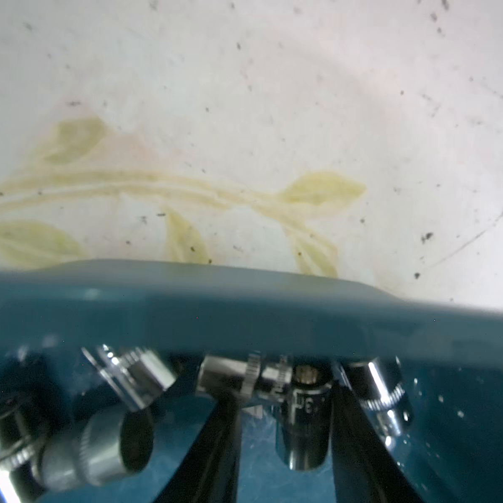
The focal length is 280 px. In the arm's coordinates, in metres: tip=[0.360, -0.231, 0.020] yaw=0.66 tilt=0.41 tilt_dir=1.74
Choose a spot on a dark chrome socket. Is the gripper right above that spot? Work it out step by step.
Dark chrome socket: pixel (305, 426)
Spot straight below the gripper: (287, 404)
Error right in the image: about 0.002 m
Error up in the image: about 0.004 m
Image right, in the arm's axes = (cos(yaw), sin(yaw)) = (cos(0.66), sin(0.66)) = (0.790, 0.613)
Image up, in the arm's axes = (-sin(yaw), cos(yaw)) = (-0.613, 0.790)
Move = error right * image right + error up * image up = 0.002 * (0.790, 0.613) + 0.004 * (-0.613, 0.790) = (-0.001, 0.004) m
Target = tip + move = (0.360, -0.231) + (-0.001, 0.004) = (0.359, -0.227) m
Length of the move = sqrt((-0.001)^2 + 0.004^2) = 0.004 m
Lined up (within 0.02 m)? 0.004 < 0.02, so yes
